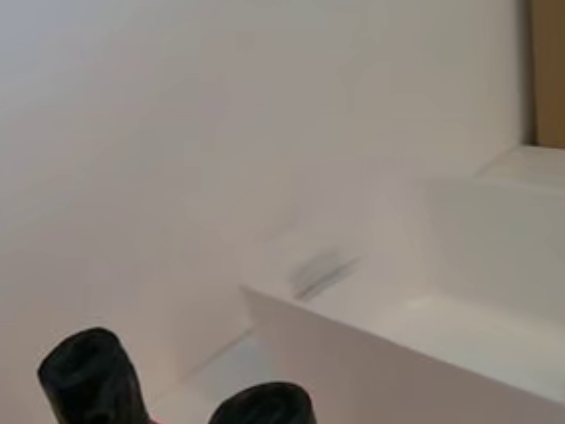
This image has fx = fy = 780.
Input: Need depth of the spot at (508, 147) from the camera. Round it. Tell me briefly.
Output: The camera is 0.92 m from the spot at (508, 147).
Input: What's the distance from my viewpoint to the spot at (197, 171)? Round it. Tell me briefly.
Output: I'd estimate 0.60 m.
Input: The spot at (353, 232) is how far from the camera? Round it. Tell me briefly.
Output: The depth is 0.61 m.
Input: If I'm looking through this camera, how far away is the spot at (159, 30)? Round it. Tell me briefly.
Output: I'd estimate 0.56 m.
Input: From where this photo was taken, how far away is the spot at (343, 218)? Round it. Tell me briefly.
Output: The camera is 0.60 m from the spot at (343, 218).
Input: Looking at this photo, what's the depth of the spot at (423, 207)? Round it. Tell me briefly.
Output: Close to 0.63 m.
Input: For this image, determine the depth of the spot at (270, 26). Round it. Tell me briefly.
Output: Close to 0.63 m.
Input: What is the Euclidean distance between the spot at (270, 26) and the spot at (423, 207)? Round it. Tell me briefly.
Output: It's about 0.19 m.
